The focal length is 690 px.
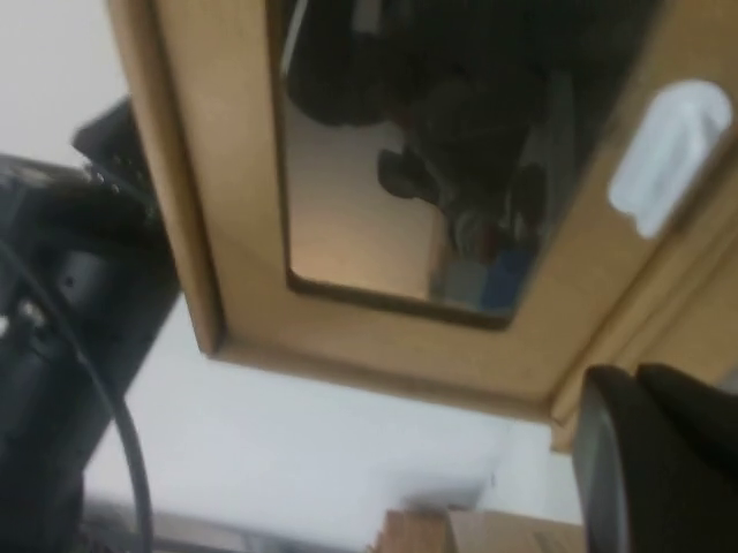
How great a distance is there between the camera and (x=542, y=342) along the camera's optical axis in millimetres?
234

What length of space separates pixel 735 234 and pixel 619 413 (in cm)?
11.7

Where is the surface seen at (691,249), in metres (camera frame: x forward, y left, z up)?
(0.189, -0.089, 0.009)

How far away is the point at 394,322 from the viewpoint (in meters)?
0.24

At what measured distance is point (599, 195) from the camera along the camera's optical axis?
0.18m

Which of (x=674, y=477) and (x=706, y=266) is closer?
(x=674, y=477)

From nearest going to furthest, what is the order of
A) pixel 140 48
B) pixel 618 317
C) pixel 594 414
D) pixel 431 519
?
pixel 594 414, pixel 140 48, pixel 618 317, pixel 431 519

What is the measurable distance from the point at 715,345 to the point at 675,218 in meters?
0.07

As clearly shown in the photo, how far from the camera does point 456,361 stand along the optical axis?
0.25m

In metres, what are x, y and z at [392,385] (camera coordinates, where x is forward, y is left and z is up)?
(0.265, -0.012, -0.039)

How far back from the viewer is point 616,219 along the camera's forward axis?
0.19 m

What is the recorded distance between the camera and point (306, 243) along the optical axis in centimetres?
21.2

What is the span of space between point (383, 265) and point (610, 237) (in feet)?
0.22

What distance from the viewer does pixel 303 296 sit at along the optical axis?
0.763 feet

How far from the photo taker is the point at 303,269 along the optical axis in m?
0.22

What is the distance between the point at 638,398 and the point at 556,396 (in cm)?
16.9

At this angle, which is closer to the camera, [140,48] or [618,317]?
[140,48]
